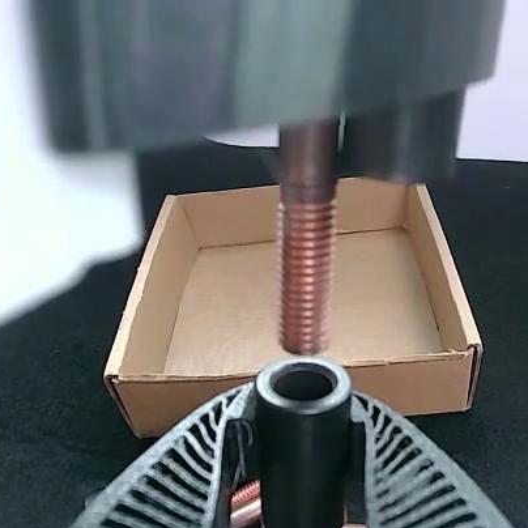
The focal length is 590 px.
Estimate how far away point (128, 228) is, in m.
0.419
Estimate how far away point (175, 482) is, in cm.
9.9
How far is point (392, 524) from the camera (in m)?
0.091
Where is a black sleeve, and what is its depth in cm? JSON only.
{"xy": [302, 477], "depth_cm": 12.3}
